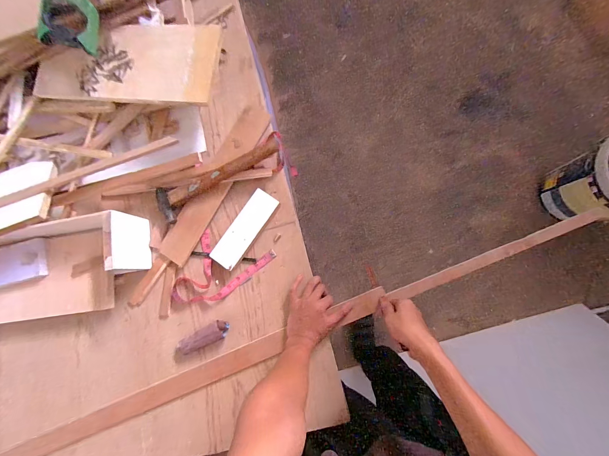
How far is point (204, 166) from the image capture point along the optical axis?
0.67 m

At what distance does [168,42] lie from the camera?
59.8cm

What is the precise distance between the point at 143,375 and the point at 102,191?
0.46m

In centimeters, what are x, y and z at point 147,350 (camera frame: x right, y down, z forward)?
(-36.3, 28.4, 65.0)

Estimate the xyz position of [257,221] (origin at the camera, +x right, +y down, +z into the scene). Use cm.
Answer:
(-10.6, -1.6, 63.7)

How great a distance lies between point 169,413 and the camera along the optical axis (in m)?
0.62

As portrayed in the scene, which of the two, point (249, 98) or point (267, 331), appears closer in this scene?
point (267, 331)

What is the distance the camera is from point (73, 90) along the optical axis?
0.62 m

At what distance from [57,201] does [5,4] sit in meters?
0.44

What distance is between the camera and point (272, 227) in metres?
0.64

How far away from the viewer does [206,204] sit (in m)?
0.66

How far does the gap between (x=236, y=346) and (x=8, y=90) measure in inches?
32.08

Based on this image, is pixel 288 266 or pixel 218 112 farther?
pixel 218 112

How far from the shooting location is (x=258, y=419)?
0.30m

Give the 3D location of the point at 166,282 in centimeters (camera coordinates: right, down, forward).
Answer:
(-31.8, 12.7, 64.7)

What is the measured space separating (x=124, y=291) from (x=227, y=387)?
1.058 ft

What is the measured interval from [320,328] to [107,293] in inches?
19.31

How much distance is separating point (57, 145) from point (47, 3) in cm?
27.7

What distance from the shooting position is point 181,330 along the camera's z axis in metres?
0.64

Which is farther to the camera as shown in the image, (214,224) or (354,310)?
(214,224)

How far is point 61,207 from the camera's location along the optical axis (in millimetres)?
669
